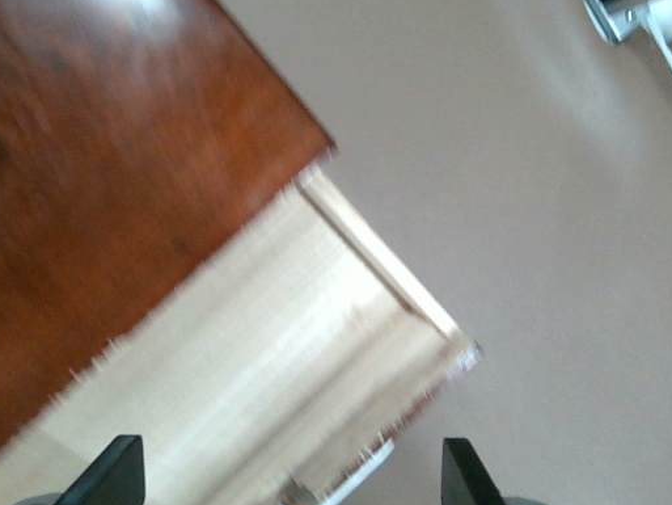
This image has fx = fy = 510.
(1) What is the depth value of point (436, 503)? [cm]
Solution: 53.2 centimetres or so.
(2) What is the depth value of point (34, 146)? [cm]
Solution: 21.7 centimetres or so.
(3) What is the depth value of point (383, 167)? [cm]
Solution: 46.8 centimetres or so.
(4) What is the depth value of point (595, 487)? [cm]
Solution: 57.2 centimetres or so.
(5) What is the depth value of point (329, 503)? [cm]
Solution: 32.2 centimetres or so.
(6) What is the depth value of point (178, 266)? [cm]
Solution: 23.6 centimetres or so.
